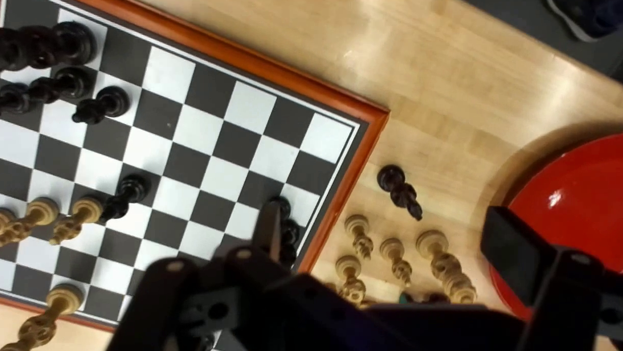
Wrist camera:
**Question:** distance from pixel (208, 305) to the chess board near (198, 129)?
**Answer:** 27.9 cm

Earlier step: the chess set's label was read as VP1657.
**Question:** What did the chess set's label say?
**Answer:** VP1657

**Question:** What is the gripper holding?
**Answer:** Nothing clearly visible

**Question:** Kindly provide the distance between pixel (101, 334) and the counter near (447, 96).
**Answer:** 48.6 cm

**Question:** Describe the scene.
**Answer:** A black and white checkered board with a reddish-brown border lies on a light wooden table, with dark and tan chess pieces on it. More pieces stand or lie on the table beside it, near a round red object. Black gripper parts cover the bottom of the view, and a shoe shows in the top right corner.

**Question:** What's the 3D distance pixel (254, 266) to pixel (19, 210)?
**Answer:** 39.5 cm

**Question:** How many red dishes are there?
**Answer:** There is one red dish.

